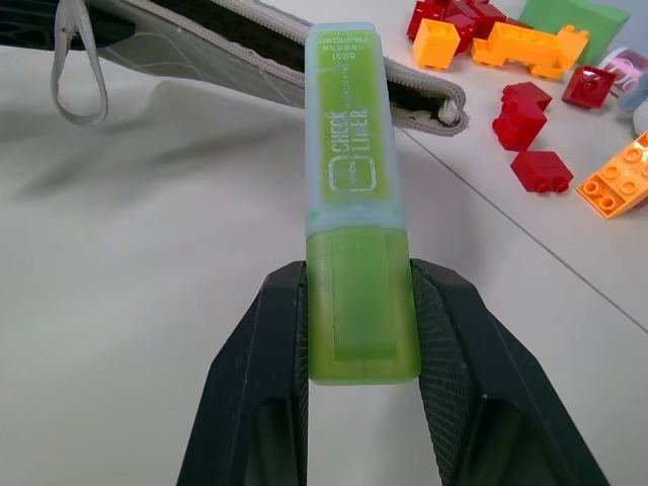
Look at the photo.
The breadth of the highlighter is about 1 inch.
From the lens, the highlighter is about 4 inches away.
